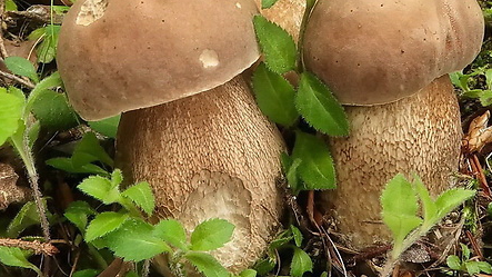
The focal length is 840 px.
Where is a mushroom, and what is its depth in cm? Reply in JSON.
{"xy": [180, 97], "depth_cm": 30.9}
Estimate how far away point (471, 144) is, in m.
0.370
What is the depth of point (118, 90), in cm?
30.4
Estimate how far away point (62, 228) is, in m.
0.347
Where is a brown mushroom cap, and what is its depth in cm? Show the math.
Location: (154, 37)
Edge pixels: (59, 70), (254, 3)
Size in the image = √((254 - 59)² + (70 - 3)²) = 206 px
Physical size ≈ 7.6 cm
Depth = focal length · physical size / size in the image = 840 · 7.6 / 206 = 31.0 cm
